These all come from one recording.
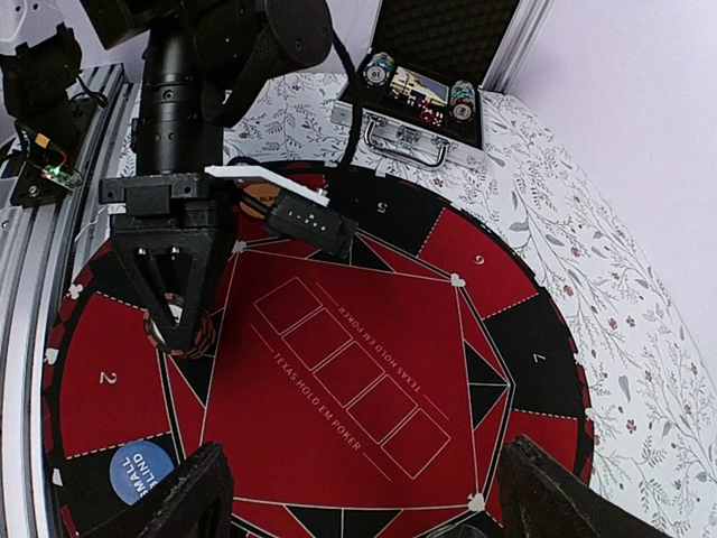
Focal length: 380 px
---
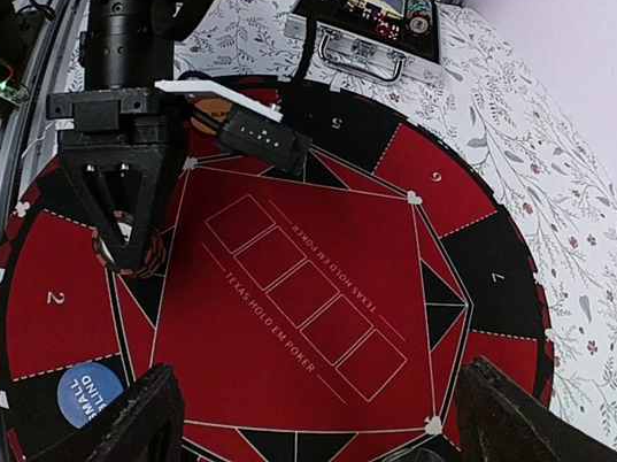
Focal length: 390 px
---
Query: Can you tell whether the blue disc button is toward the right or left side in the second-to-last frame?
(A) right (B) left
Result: B
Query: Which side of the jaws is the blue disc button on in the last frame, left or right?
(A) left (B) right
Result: A
